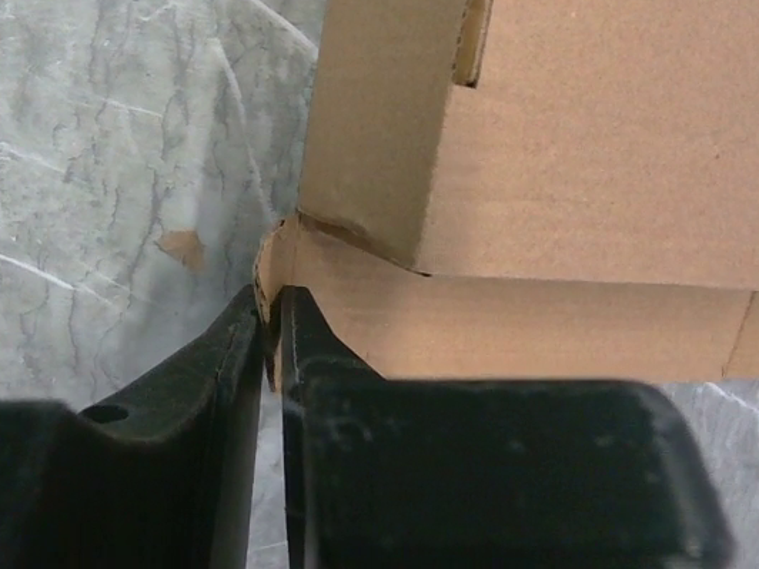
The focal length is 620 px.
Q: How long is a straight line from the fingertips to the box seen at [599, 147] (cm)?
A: I estimate 7.8 centimetres.
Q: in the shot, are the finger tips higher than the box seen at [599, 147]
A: No.
